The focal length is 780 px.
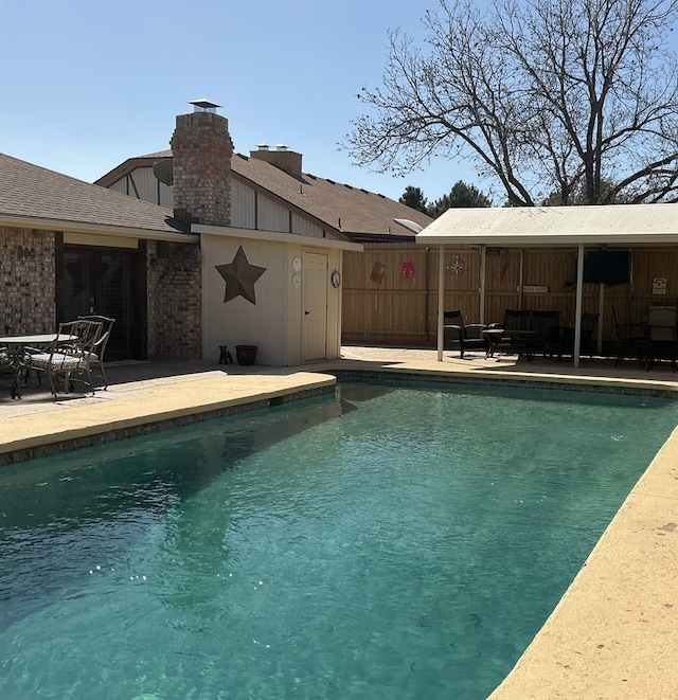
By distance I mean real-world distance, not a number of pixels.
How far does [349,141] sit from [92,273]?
12209 millimetres

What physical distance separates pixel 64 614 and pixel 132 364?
881 centimetres

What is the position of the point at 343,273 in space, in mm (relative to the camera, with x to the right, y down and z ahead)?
(107, -1711, 17422)

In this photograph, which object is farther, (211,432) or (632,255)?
(632,255)

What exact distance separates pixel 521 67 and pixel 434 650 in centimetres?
2024

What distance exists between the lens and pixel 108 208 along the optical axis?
12352 mm

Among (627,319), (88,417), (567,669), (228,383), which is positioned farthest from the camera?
(627,319)

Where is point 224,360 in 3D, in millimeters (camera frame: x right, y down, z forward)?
(-1908, 176, 12898)

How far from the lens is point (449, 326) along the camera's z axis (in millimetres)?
14273

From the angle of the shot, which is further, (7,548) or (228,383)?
(228,383)

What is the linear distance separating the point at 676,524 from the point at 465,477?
232 centimetres

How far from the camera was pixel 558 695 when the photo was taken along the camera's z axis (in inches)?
101

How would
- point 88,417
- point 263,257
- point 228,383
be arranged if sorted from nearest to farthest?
point 88,417 → point 228,383 → point 263,257

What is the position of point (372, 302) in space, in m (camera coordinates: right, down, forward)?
(0.75, -1.07, 17.50)

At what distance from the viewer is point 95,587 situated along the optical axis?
430 centimetres

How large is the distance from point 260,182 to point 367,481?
15331 mm

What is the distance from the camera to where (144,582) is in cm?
437

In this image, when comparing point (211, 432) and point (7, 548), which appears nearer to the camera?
point (7, 548)

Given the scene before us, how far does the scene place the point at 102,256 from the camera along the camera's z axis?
12.2 meters

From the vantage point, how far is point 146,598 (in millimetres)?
4152

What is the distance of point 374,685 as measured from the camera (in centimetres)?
329

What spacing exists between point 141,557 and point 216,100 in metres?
11.0

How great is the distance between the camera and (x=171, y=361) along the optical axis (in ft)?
42.9
